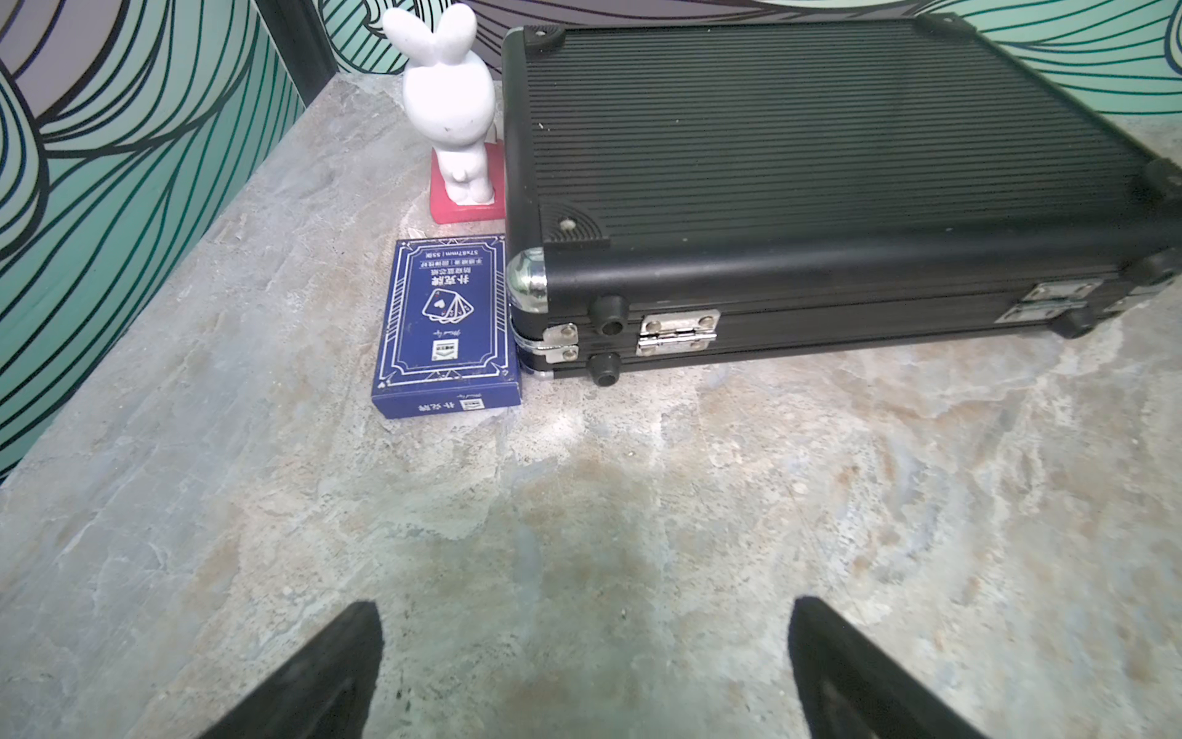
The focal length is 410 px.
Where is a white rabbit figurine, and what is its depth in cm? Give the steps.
Location: (452, 107)
Edges: (407, 116), (494, 92)
Apparent span = √((494 − 407)² + (116 − 92)²) = 90 px
Physical span ≈ 4.3 cm
Distance = focal length × physical span / apparent span = 410 × 4.3 / 90 = 19.6 cm
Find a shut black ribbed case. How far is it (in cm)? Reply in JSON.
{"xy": [830, 161], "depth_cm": 18.2}
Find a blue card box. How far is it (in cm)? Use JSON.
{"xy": [444, 326], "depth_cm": 19.4}
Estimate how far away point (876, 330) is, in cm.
18.8
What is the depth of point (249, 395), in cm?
20.0
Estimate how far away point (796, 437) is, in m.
0.18
